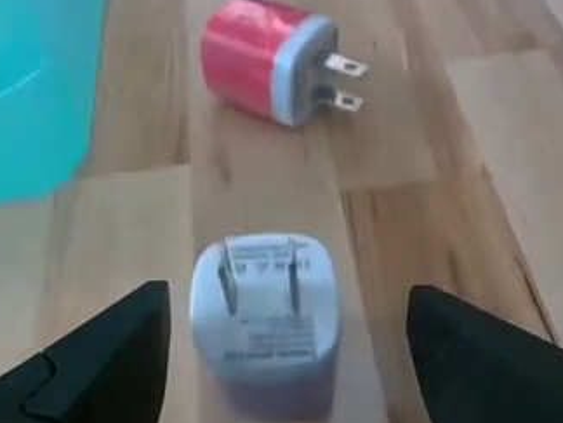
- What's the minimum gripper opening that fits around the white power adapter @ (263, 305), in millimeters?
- roughly 30mm
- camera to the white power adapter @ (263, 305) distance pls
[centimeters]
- roughly 11.4cm
